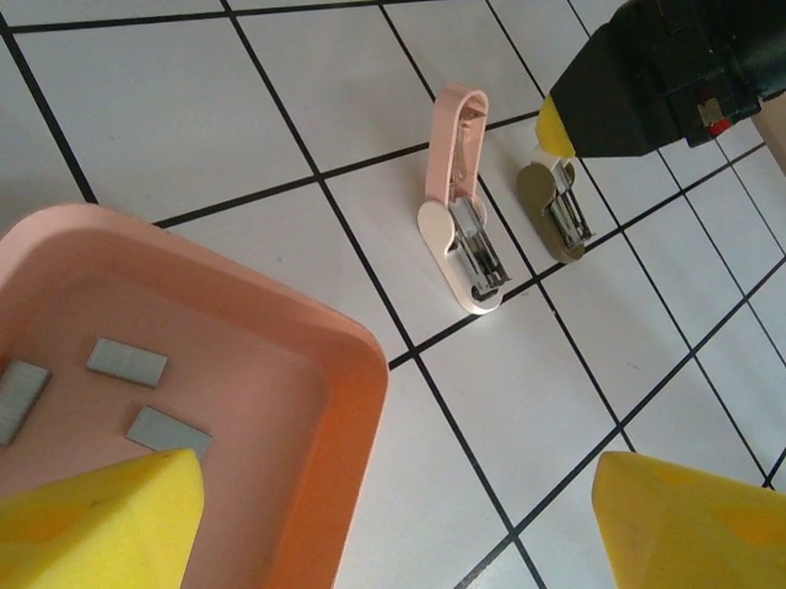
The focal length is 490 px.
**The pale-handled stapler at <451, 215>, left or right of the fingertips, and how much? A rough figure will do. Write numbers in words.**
Right by three centimetres.

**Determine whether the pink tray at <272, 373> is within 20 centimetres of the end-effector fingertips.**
Yes.

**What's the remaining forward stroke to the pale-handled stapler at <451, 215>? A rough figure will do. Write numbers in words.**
Seventeen centimetres.

